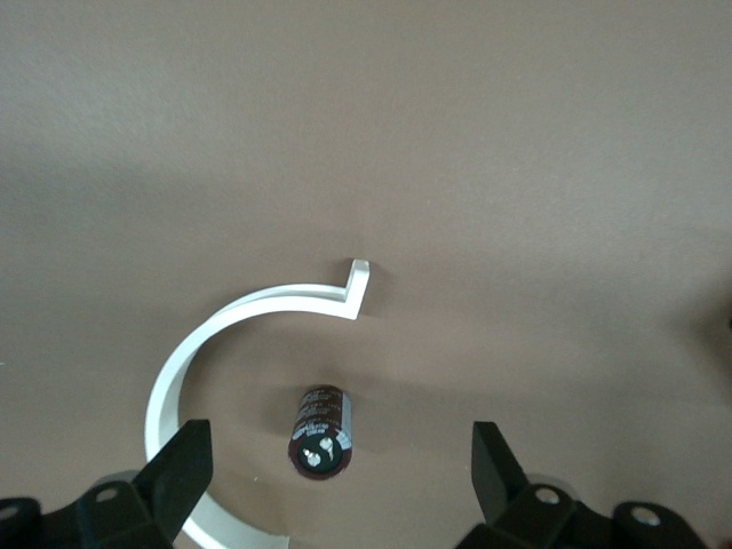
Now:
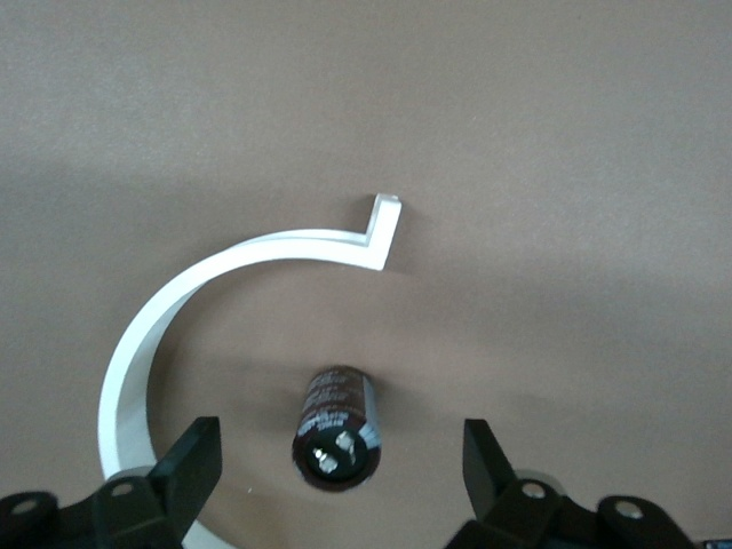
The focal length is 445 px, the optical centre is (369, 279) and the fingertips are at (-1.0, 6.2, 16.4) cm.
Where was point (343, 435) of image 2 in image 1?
[325, 439]
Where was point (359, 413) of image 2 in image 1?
[337, 423]
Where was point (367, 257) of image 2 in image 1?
[344, 310]
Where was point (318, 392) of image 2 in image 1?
[308, 407]
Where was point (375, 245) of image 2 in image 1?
[350, 300]
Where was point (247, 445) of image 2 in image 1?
[254, 444]
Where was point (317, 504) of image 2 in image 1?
[307, 490]
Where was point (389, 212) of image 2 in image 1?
[360, 278]
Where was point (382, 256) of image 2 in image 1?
[355, 310]
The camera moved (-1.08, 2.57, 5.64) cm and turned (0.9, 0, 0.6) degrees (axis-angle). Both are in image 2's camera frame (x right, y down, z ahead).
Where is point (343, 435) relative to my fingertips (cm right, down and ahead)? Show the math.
Match in image 1: (325, 439)
Lens distortion: small
Corrected for the turn = (325, 439) rotated by (-0.9, 0, -0.6) degrees = (326, 447)
Parallax in x = 326 - 343 = -17 px
Pixels from centre = 326 - 369 = -43 px
Depth = (focal length × move right - pixels from centre × move ahead) / parallax = (445 × (-1.08) - (-43) × 5.64) / (-17) = (-480.6 - (-242.52)) / (-17) = -238.08 / (-17) = 14.0 cm
Right of the camera = (x - centre x) × depth / focal length = (343 - 369) × 14.0 / 445 = -0.8 cm
Down from the camera = (y - centre y) × depth / focal length = (435 - 279) × 14.0 / 445 = 4.9 cm
Offset = (right, down, depth) - fingertips = (-0.8, 4.9, 14.0) - (-1.0, 6.2, 16.4) = (0.2, -1.3, -2.4) cm
If I closed now, would that point be between the fingertips? maybe
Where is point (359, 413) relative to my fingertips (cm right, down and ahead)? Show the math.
Match in image 1: (337, 423)
Lens distortion: small
Corrected for the turn = (337, 423) rotated by (-0.9, 0, -0.6) degrees = (338, 431)
Parallax in x = 338 - 359 = -21 px
Pixels from centre = 338 - 369 = -31 px
Depth = (focal length × move right - pixels from centre × move ahead) / parallax = (445 × (-1.08) - (-31) × 5.64) / (-21) = (-480.6 - (-174.84)) / (-21) = -305.76 / (-21) = 14.6 cm
Right of the camera = (x - centre x) × depth / focal length = (359 - 369) × 14.6 / 445 = -0.3 cm
Down from the camera = (y - centre y) × depth / focal length = (413 - 279) × 14.6 / 445 = 4.4 cm
Offset = (right, down, depth) - fingertips = (-0.3, 4.4, 14.6) - (-1.0, 6.2, 16.4) = (0.7, -1.8, -1.8) cm
If I closed now, would that point be between the fingertips? no
